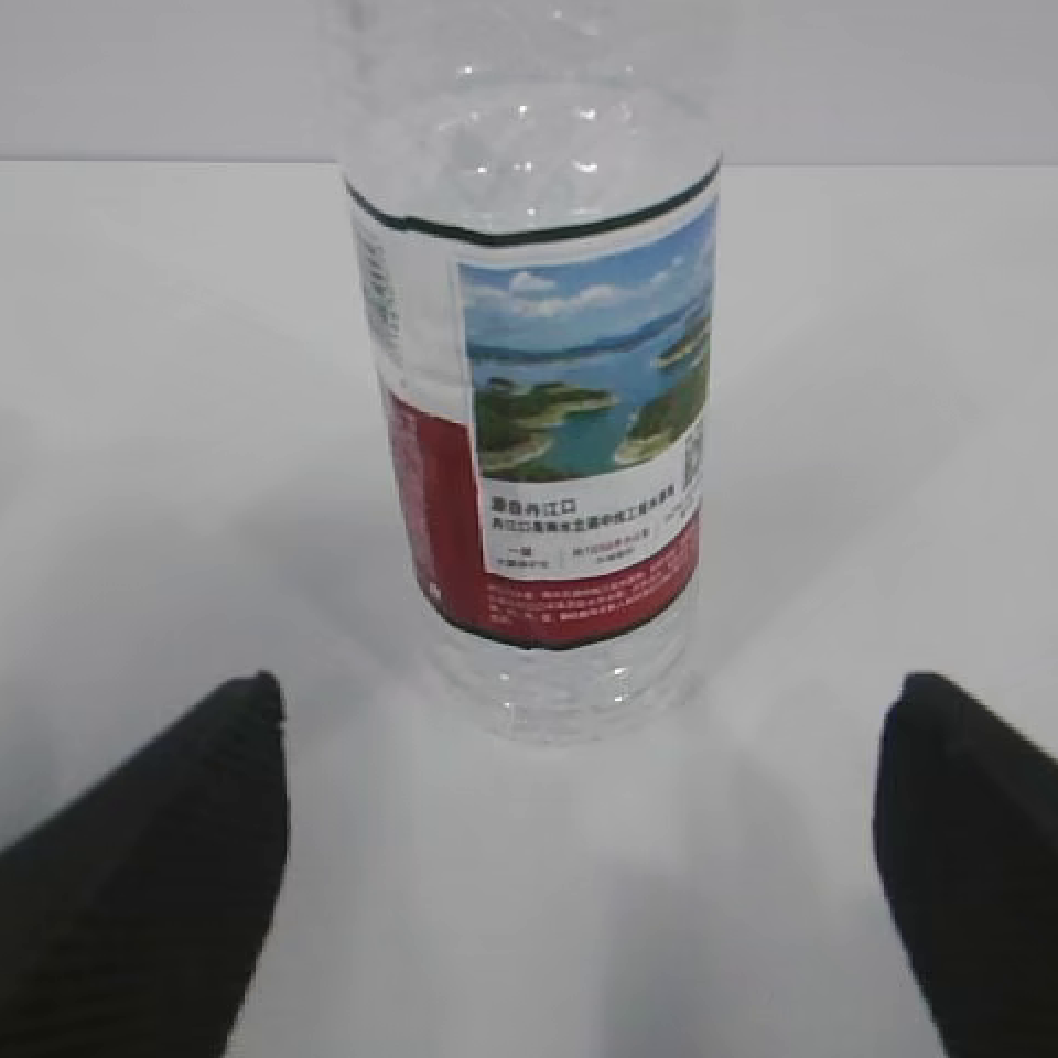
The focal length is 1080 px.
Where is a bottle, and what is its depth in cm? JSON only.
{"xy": [527, 148], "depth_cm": 15.4}
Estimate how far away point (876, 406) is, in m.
0.330
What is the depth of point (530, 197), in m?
0.155
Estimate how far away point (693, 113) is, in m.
0.451
